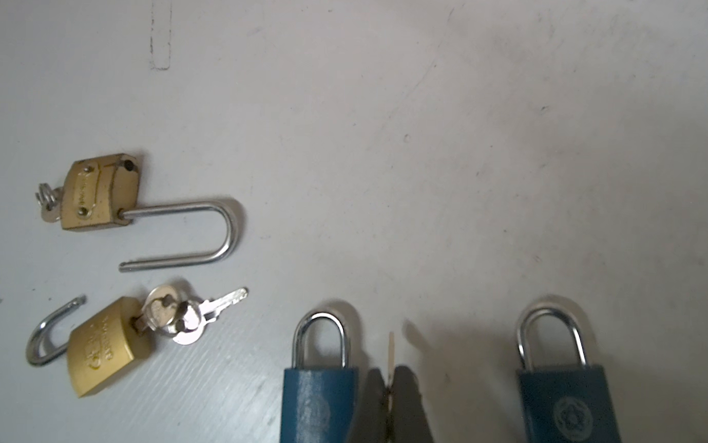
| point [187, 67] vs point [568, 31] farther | Point [187, 67]. |
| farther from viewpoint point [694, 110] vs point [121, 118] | Point [121, 118]. |
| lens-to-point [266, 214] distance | 14.8 cm. |
